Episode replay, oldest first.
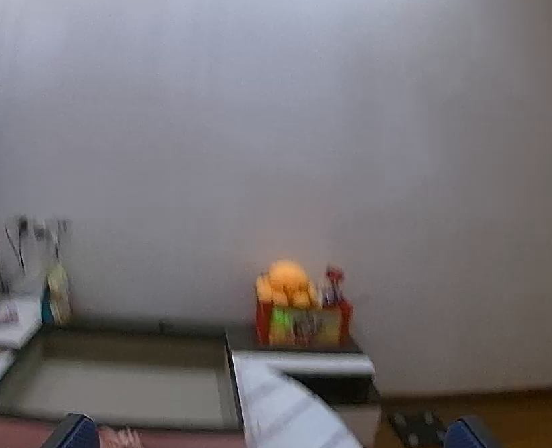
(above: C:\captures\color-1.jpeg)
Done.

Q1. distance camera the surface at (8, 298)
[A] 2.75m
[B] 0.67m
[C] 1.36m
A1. [C] 1.36m

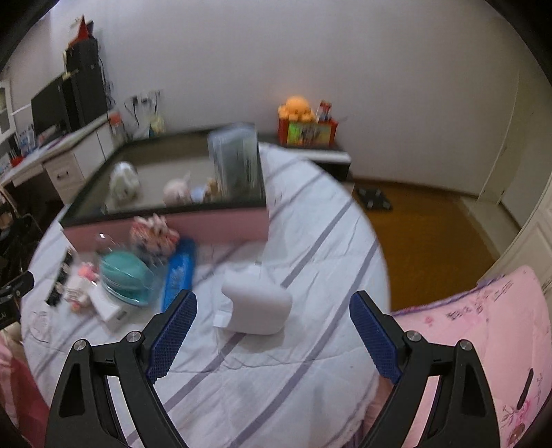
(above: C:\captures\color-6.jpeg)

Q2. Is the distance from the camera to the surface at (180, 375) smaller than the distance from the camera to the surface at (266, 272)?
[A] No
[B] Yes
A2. [B] Yes

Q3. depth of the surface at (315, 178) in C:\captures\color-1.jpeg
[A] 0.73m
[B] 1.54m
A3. [B] 1.54m

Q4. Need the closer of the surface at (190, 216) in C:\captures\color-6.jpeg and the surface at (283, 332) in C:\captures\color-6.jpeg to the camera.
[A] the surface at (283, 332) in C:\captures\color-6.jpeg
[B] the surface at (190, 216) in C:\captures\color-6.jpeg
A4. [A] the surface at (283, 332) in C:\captures\color-6.jpeg

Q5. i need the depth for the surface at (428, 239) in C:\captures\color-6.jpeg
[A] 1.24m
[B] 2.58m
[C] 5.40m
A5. [A] 1.24m

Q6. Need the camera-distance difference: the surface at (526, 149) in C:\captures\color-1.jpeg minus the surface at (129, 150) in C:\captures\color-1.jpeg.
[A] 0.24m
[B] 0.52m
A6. [A] 0.24m

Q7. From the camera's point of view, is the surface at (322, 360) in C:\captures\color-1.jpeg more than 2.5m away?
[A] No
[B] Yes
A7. [A] No

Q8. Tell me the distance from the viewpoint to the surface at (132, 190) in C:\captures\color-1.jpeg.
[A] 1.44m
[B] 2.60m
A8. [A] 1.44m

